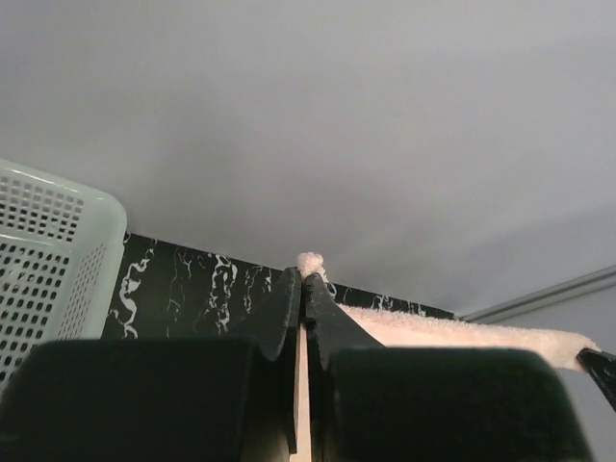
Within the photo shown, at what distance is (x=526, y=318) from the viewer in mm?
836

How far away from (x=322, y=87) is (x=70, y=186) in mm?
304

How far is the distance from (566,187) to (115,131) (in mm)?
540

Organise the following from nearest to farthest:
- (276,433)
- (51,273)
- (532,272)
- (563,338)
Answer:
(276,433)
(563,338)
(51,273)
(532,272)

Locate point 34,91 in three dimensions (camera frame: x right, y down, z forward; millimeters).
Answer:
(-245, -127, 330)

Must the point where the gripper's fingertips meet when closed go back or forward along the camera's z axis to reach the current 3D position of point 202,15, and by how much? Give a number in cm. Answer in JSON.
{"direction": "forward", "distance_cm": 12.8}

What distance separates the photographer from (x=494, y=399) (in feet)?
0.10

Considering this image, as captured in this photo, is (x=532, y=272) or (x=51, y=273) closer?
(x=51, y=273)

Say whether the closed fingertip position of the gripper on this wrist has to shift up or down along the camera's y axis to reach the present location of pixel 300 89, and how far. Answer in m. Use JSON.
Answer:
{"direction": "up", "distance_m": 0.150}

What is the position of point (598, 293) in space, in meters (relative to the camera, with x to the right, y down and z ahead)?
(0.571, 0.116, 0.733)

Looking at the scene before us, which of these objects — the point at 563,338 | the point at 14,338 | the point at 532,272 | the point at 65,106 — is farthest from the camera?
the point at 532,272

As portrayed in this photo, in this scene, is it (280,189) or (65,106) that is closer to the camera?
(65,106)

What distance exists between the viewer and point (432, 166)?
1.428 feet

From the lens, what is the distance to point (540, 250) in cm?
63.7

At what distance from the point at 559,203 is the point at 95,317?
0.59 meters

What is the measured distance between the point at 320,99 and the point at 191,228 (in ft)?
0.94

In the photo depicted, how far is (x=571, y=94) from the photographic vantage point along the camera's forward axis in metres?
0.35

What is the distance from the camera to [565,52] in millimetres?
313

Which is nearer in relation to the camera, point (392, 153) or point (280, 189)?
point (392, 153)

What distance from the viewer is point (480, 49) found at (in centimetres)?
30.8

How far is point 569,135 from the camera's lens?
1.303 ft

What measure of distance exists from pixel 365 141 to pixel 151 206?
0.29 m

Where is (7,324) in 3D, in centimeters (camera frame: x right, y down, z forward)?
(-33.4, 10.0, 41.0)

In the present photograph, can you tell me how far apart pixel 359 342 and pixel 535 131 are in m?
0.41

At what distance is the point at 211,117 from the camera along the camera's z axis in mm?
363

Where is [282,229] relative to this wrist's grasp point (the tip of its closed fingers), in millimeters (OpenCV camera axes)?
(-37, -27, 399)

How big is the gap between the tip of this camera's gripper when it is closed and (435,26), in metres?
0.25
